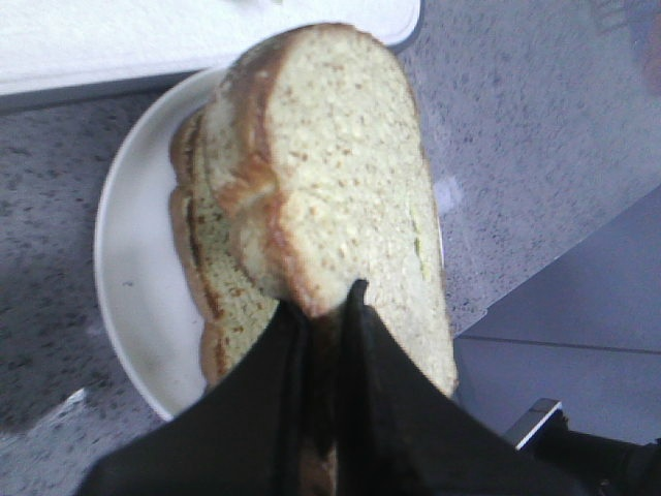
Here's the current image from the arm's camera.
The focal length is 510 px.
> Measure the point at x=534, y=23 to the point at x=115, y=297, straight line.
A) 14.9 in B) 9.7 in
A)
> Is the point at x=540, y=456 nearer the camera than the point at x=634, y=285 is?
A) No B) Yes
B)
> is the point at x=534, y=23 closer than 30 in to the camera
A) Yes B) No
A)
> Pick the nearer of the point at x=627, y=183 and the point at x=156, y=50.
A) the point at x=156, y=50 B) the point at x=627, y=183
A)
